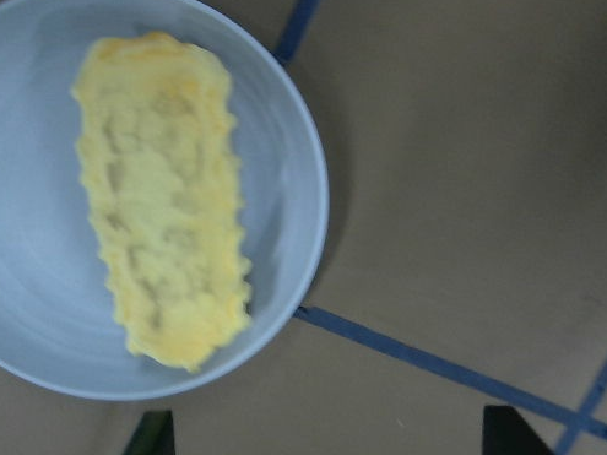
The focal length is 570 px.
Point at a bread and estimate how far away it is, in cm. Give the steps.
Pixel: (164, 258)
Edges: (146, 35), (180, 368)
Size in pixels = √((180 - 146)² + (368 - 35)²) = 335 px
True size ≈ 15.2 cm
Distance from the camera = focal length × true size / size in pixels = 570 × 15.2 / 335 = 25.9 cm
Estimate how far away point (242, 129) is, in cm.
28.2
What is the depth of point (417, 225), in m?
0.298
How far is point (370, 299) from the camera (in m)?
0.307
